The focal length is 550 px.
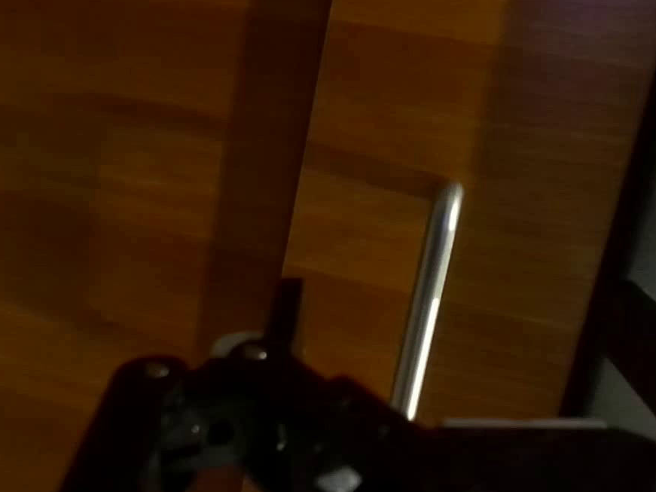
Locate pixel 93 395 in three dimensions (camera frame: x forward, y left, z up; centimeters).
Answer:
(24.7, 10.2, -6.6)

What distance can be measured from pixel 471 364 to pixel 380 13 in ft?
0.430

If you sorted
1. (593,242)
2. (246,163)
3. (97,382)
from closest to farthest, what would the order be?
(593,242) < (246,163) < (97,382)

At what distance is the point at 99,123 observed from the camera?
0.227 m

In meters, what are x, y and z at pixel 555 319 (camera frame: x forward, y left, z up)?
(0.193, -0.081, -0.026)

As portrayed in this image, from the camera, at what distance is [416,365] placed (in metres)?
0.183

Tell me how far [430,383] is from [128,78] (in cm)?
16.7

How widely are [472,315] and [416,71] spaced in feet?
0.295

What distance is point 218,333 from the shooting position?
0.749 feet

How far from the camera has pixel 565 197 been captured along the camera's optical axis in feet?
0.614

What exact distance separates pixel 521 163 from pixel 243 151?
10.3cm

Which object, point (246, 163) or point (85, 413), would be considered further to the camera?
point (85, 413)

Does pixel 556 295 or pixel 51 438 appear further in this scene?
pixel 51 438

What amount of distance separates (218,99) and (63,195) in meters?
0.079

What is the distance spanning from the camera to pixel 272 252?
21.8 cm

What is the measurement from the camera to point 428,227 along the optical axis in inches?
7.51

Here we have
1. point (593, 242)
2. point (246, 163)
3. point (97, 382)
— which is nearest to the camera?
point (593, 242)

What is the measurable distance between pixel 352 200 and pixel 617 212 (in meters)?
0.092

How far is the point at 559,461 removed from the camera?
86 mm

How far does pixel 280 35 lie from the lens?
0.673ft

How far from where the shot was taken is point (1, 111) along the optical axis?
23.6 cm

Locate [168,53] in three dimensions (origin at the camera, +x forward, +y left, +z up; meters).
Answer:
(0.216, 0.061, 0.074)

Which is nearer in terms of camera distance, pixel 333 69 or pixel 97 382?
pixel 333 69
